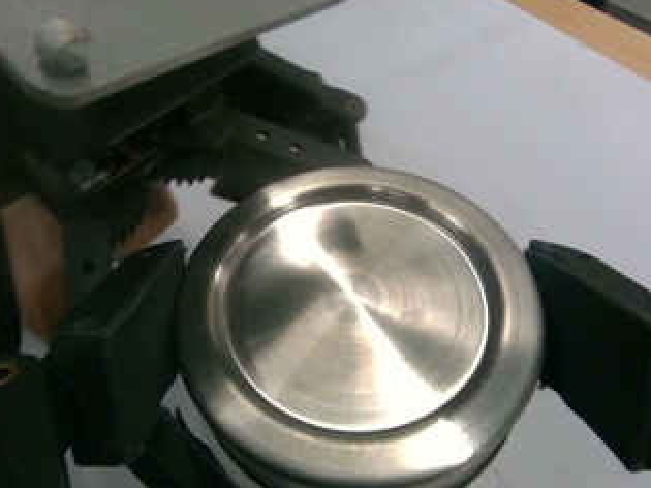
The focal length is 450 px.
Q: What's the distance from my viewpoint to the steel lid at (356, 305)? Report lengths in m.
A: 0.082 m
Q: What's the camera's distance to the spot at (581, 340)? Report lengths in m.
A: 0.079 m
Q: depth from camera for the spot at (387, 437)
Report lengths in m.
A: 0.069 m
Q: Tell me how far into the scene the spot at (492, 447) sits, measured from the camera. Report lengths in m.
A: 0.070 m
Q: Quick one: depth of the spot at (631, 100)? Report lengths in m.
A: 0.354 m
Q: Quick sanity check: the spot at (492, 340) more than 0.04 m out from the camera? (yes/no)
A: yes
